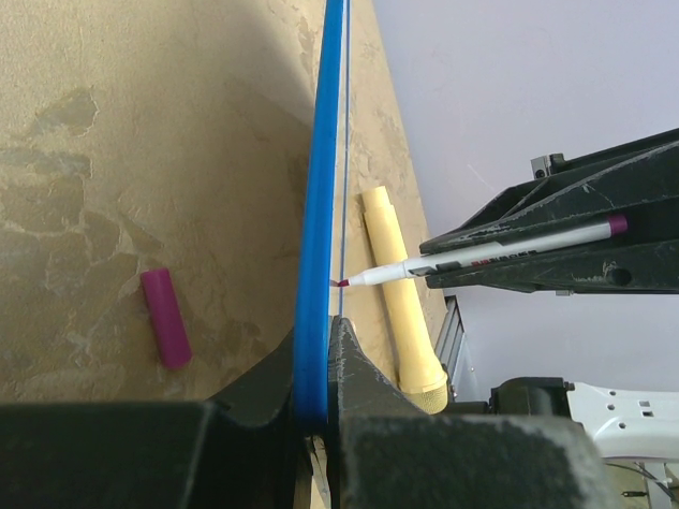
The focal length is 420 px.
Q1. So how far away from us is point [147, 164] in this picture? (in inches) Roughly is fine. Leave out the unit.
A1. 7

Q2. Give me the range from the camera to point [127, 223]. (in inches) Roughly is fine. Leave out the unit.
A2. 7

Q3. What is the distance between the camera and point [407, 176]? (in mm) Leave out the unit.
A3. 609

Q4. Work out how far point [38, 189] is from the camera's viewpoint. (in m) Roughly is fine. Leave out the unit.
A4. 0.14

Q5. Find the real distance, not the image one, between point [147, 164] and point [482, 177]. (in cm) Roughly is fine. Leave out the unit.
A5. 57

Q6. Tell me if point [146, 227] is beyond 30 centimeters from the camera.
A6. No.

